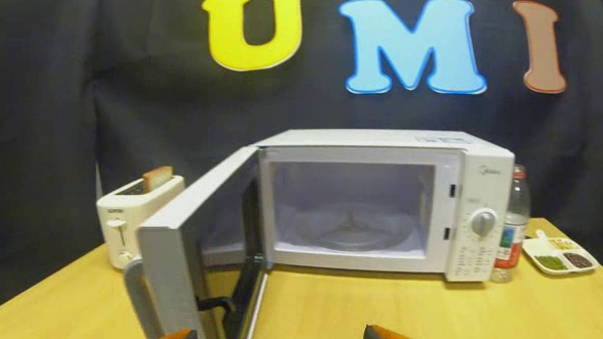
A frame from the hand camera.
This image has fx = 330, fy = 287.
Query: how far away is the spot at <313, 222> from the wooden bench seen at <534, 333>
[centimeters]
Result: Straight-line distance, the wooden bench seen at <534, 333> to the spot at <313, 222>: 43.8 centimeters.
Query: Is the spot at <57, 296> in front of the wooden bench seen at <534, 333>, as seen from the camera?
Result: No
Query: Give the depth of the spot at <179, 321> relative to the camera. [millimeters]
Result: The distance between the lens and the spot at <179, 321> is 185 millimeters.
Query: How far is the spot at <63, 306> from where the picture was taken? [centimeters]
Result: The estimated depth of the spot at <63, 306> from the camera is 40.3 centimeters.
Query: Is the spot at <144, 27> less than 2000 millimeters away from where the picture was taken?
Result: Yes
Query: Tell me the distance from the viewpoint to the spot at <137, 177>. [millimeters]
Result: The estimated depth of the spot at <137, 177> from the camera is 955 millimeters.
